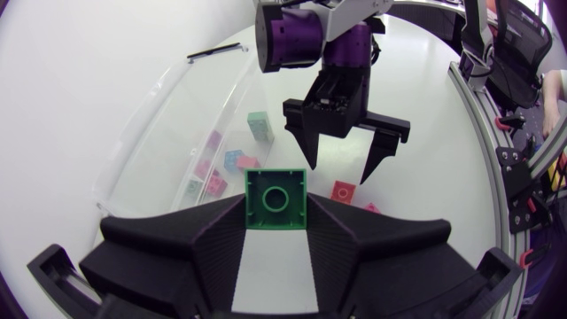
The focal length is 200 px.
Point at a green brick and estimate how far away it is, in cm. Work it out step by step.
Location: (275, 198)
Edges: (275, 169), (275, 229)
Span in pixels = 229 − 169 = 60 px
Physical span ≈ 3.2 cm
Distance from the camera = focal length × physical span / span in pixels = 200 × 3.2 / 60 = 10.7 cm
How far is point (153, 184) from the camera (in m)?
0.278
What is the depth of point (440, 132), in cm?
28.6
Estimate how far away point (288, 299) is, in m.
0.211
